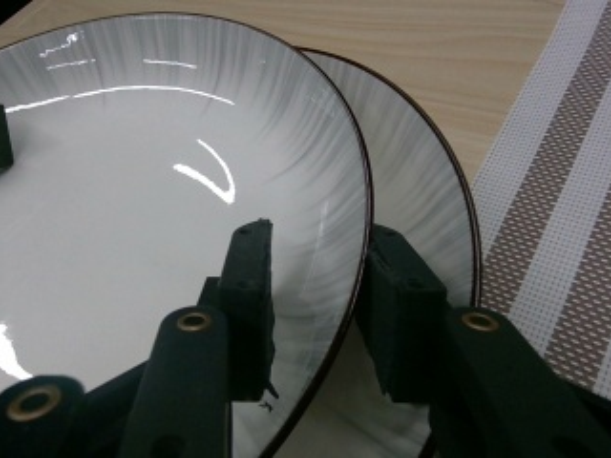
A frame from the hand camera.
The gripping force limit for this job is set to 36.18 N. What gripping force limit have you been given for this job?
36.18 N

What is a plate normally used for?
It is normally used for serving and eating food.

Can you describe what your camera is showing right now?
Two pale, dark-rimmed plates overlap on a light wood surface beside a striped woven mat, with my dark gripper fingers at the edge of the upper plate.

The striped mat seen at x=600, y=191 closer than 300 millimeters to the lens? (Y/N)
Y

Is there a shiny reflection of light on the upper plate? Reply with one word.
Yes

